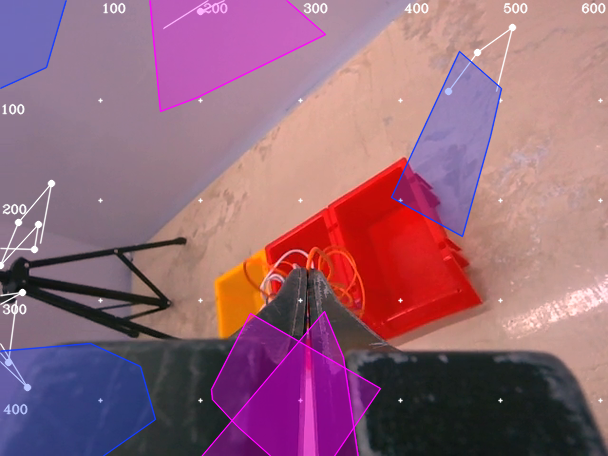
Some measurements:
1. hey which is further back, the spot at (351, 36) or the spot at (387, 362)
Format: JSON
{"answer": "spot at (351, 36)"}
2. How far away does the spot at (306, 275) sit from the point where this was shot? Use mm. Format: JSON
{"answer_mm": 133}
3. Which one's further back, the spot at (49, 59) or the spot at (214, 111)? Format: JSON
{"answer": "spot at (214, 111)"}
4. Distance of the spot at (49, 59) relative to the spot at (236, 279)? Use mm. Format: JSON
{"answer_mm": 474}
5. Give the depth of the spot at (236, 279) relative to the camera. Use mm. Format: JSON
{"answer_mm": 600}
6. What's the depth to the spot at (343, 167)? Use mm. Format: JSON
{"answer_mm": 608}
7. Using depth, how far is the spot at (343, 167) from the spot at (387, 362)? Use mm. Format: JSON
{"answer_mm": 589}
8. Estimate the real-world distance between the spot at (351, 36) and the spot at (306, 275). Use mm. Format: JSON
{"answer_mm": 659}
